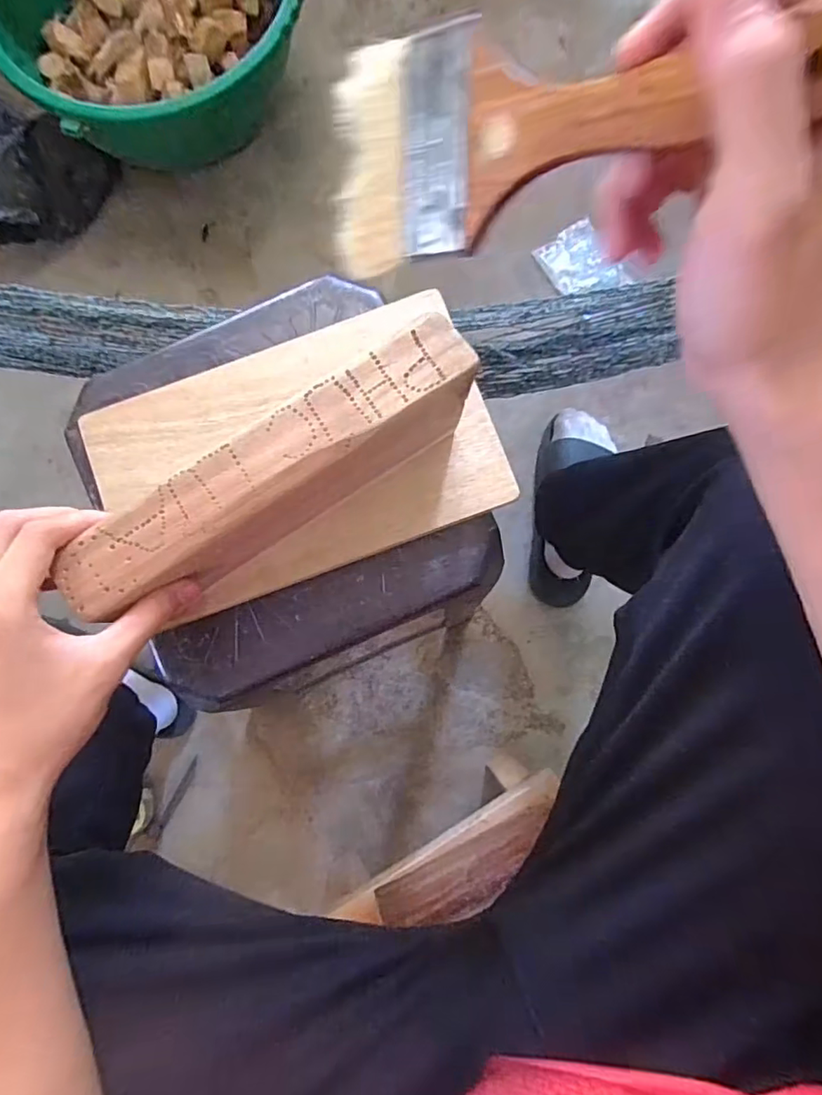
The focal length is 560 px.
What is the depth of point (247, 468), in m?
0.30
